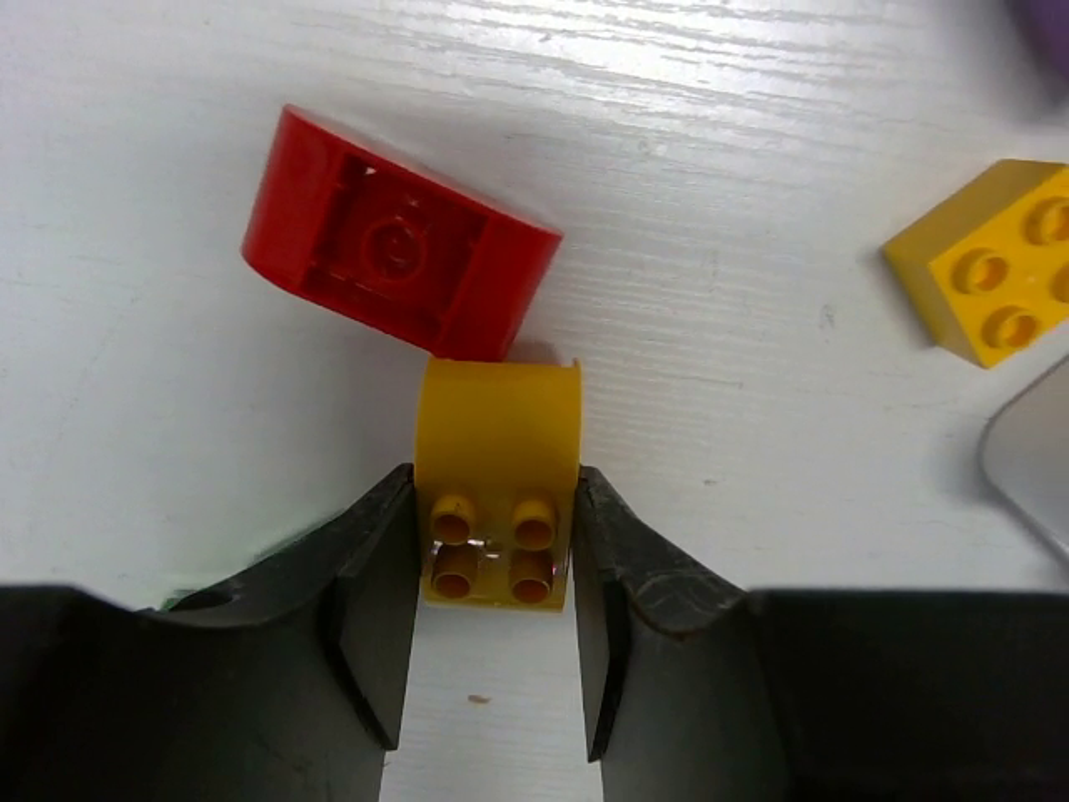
The width across the red lego at x=358, y=229 works out to 3.3 cm.
Relative to the camera, the yellow lego at x=981, y=266 sits at a depth of 13.6 cm.
Relative to the camera, the red lego at x=358, y=229 sits at a depth of 12.8 cm.
In real life, the red lego at x=358, y=229 is about 5.8 cm long.
